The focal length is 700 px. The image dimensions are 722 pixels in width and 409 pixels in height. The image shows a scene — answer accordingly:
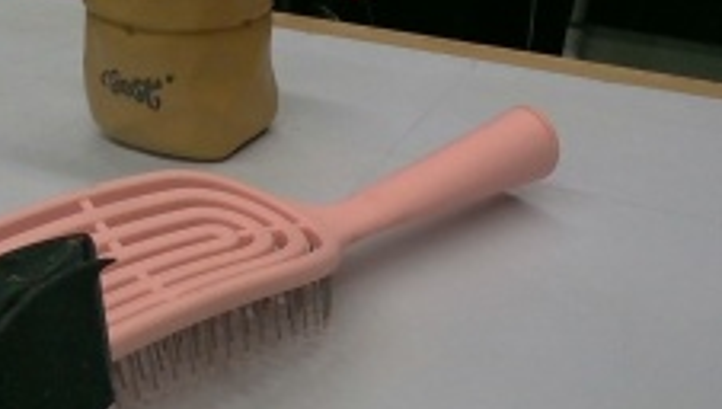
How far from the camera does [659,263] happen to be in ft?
0.80

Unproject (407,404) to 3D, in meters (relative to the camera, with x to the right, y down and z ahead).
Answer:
(0.013, 0.054, 0.184)

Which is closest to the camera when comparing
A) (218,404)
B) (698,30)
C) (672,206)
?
(218,404)

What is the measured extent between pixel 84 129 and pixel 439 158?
183mm

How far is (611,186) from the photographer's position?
29.4cm

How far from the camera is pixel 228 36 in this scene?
0.939 ft

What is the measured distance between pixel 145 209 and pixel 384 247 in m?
0.09

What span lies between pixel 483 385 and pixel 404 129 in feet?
0.58

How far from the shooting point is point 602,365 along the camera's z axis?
0.20 meters

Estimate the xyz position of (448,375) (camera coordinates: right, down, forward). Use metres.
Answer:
(0.025, 0.048, 0.193)

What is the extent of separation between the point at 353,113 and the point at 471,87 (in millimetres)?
80

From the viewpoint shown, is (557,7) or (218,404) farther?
(557,7)

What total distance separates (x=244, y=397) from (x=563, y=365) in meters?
0.09

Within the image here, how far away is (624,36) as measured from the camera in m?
1.62

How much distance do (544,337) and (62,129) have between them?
24.7cm

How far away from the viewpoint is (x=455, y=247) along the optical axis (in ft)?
0.83

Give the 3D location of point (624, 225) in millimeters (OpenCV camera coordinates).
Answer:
(103, 8, 266)

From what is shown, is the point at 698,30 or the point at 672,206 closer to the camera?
the point at 672,206

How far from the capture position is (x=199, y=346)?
0.19m

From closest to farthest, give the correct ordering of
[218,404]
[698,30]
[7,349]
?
[7,349] < [218,404] < [698,30]

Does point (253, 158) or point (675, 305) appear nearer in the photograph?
point (675, 305)

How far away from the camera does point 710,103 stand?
0.38 meters

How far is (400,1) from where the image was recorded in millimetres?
1965
